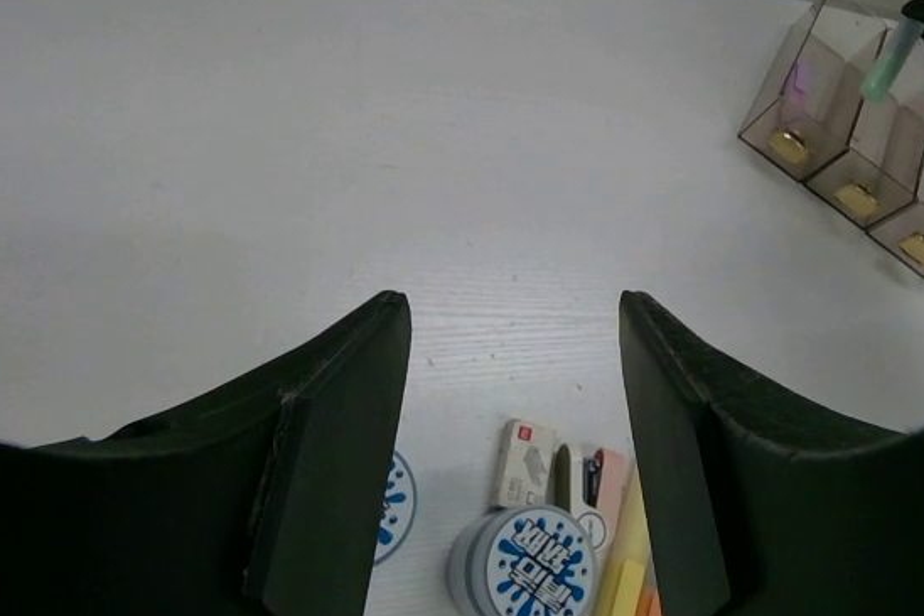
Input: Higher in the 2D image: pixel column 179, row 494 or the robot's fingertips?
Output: the robot's fingertips
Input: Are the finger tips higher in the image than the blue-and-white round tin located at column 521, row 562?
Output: yes
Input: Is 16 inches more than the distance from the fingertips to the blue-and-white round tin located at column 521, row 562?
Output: yes
